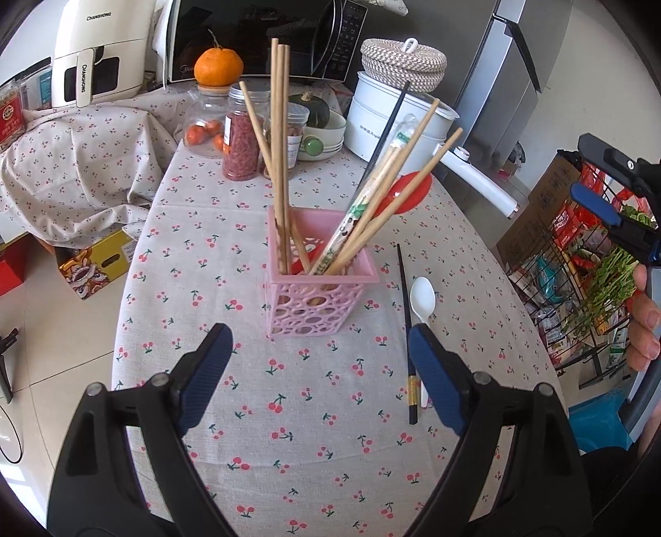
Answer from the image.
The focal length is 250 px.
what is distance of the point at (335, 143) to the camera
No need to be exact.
around 0.43m
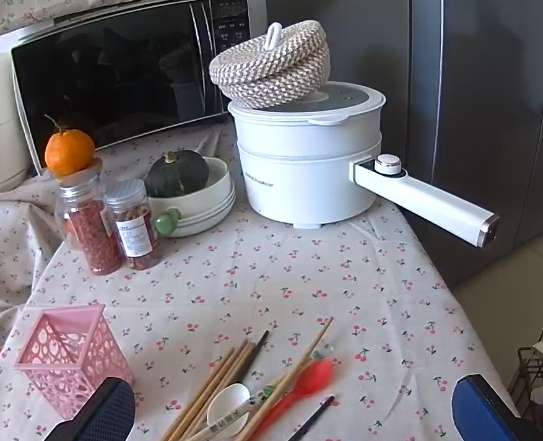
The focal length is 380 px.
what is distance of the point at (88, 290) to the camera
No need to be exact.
around 0.50m
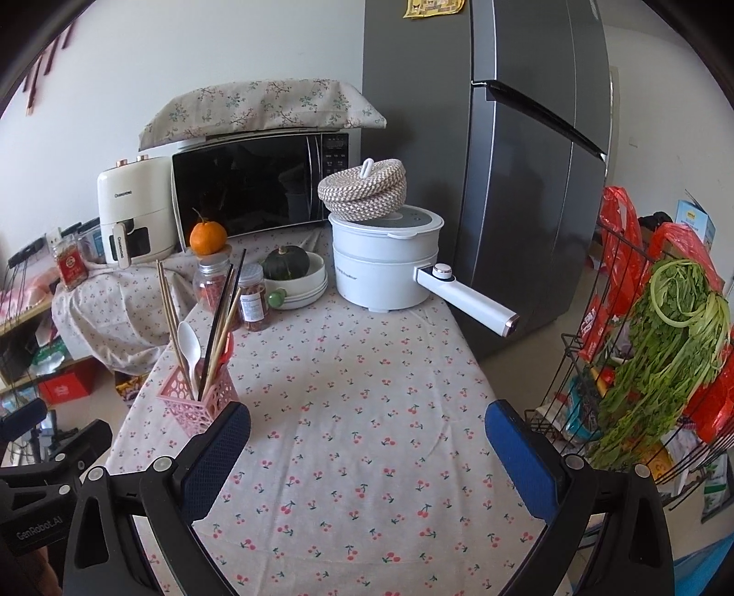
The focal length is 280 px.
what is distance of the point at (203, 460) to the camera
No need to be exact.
around 0.07m
